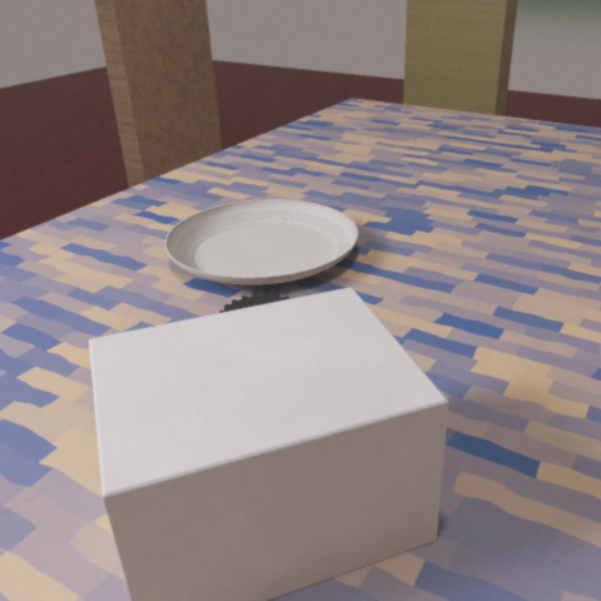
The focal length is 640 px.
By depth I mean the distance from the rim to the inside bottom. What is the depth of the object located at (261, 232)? approx. 1.5cm
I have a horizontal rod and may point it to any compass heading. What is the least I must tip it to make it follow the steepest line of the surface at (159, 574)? approx. 90°
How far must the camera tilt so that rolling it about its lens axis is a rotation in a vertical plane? approx. 30°
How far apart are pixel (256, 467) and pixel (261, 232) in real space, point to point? approx. 35.0cm
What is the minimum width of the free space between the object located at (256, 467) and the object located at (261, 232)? approx. 13.0cm
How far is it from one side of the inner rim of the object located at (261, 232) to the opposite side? approx. 14.6cm
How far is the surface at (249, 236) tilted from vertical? approx. 90°
